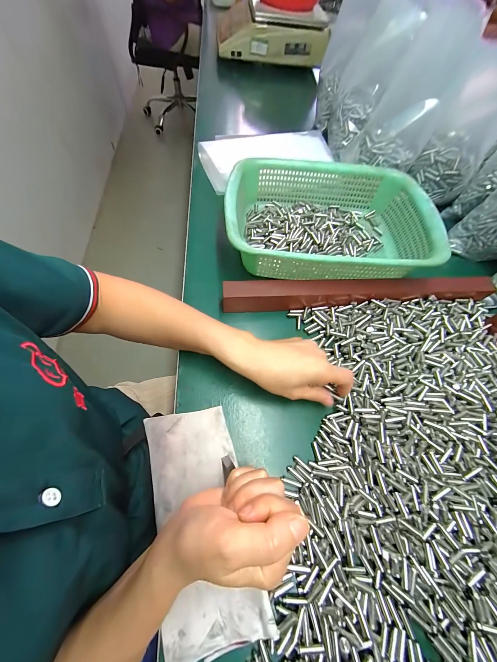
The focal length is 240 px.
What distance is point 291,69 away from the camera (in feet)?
2.53

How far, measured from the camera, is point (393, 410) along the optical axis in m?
0.28

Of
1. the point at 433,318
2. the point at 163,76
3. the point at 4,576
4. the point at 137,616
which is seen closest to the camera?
the point at 4,576

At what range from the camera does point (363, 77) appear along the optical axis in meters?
0.49

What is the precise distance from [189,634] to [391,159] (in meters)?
0.67

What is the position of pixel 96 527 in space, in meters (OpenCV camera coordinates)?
(-0.108, 0.140, 0.175)

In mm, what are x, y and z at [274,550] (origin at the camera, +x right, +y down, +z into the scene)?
(15, 127, 141)

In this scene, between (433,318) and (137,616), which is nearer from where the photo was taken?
(137,616)

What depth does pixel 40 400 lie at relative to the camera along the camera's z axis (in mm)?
162

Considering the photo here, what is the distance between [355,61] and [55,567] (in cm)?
81.9

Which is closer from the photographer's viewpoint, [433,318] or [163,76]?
[433,318]

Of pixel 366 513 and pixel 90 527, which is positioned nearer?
pixel 90 527

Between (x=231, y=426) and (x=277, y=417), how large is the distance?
0.05 m

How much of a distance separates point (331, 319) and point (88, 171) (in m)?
1.69

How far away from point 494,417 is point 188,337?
36.5cm

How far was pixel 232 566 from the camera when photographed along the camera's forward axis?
0.14m

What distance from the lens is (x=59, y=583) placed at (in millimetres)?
137

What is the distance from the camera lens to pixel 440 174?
1.438 feet

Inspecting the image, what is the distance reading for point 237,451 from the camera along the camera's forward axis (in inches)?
10.35

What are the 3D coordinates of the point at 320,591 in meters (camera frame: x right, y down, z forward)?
(0.061, 0.220, 0.207)

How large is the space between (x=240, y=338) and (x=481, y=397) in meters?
0.29

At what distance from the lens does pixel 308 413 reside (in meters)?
0.28

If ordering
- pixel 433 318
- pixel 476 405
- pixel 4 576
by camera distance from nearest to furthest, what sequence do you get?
pixel 4 576 < pixel 476 405 < pixel 433 318
